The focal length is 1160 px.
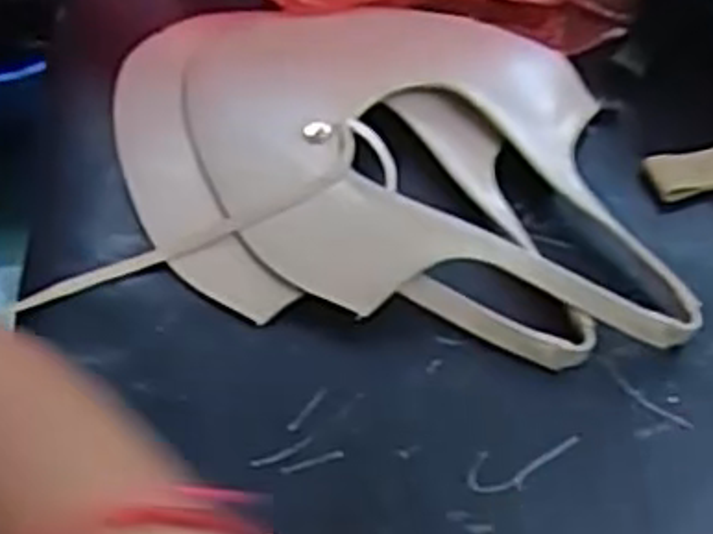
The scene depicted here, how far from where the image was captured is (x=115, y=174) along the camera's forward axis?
46.9 cm

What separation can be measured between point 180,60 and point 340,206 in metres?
0.131

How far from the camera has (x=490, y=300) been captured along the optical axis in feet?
1.420

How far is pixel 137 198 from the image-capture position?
461 millimetres

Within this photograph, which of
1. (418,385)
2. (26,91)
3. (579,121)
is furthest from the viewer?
(26,91)

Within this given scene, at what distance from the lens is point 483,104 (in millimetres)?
493

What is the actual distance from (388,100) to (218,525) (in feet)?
1.046

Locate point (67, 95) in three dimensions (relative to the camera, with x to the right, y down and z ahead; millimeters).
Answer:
(-132, -79, 531)

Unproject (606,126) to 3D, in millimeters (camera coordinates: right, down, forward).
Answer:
(109, -61, 506)

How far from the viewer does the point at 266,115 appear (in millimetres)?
489

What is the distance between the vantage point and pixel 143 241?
45.3 cm

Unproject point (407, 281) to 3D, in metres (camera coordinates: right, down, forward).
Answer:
(0.019, 0.006, 0.432)

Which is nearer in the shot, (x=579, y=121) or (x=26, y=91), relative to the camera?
(x=579, y=121)

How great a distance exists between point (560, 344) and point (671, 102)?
15.0 cm

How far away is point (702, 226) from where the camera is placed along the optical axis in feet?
1.574

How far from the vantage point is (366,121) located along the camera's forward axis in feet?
1.594

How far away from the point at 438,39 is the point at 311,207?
121 mm

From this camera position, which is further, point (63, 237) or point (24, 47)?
point (24, 47)

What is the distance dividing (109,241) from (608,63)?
0.242 metres

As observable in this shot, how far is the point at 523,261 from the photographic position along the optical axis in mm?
434

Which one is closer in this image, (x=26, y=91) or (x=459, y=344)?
(x=459, y=344)

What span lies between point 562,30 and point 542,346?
17.6cm

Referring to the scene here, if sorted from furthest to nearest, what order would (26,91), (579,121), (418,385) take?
(26,91) > (579,121) > (418,385)
